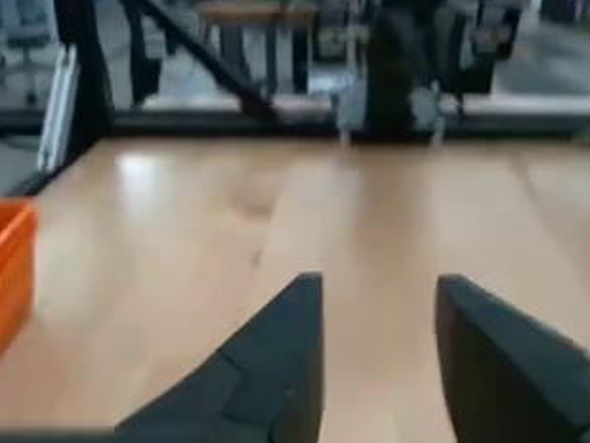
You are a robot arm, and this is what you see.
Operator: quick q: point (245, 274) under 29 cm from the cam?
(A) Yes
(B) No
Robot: (B) No
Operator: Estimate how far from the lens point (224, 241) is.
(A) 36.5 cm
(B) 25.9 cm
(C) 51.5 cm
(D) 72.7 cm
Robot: (C) 51.5 cm
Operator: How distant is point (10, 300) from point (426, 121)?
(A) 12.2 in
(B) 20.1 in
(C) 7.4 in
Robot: (B) 20.1 in
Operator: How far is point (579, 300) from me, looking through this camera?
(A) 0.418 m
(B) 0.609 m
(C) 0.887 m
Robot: (A) 0.418 m
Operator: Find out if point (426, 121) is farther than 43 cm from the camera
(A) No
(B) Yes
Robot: (B) Yes
